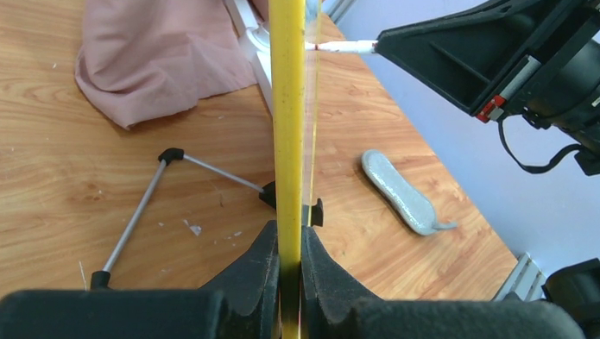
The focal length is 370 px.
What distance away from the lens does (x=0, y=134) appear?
0.850ft

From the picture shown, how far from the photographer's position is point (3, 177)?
0.795ft

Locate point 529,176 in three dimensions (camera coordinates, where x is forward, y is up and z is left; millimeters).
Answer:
(750, -14, -459)

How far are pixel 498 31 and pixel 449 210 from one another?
0.47m

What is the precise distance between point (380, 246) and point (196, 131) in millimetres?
258

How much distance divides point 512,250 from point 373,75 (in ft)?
1.58

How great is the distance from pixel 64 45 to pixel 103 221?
0.627ft

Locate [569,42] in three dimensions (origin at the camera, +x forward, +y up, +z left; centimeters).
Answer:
(23.0, 7.6, -16.2)

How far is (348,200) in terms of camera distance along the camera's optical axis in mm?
482

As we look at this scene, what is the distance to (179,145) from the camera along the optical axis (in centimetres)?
35.9

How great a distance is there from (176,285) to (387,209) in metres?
0.34

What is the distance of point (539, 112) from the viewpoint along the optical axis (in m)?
0.27

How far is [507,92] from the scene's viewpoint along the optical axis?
253 millimetres

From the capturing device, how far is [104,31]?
1.089 ft

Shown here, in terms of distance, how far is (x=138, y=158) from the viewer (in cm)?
32.0

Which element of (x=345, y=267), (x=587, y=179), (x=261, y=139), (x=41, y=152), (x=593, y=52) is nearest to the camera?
(x=593, y=52)

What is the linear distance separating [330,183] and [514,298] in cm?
38.3

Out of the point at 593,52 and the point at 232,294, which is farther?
the point at 593,52

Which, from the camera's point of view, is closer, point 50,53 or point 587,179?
point 50,53

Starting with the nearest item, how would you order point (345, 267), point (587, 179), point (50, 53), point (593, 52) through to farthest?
1. point (593, 52)
2. point (50, 53)
3. point (345, 267)
4. point (587, 179)

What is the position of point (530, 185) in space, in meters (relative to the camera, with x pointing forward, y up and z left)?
(0.750, -0.032, -0.461)

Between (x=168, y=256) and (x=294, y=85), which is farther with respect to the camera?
(x=168, y=256)

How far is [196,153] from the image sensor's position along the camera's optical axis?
1.200 feet
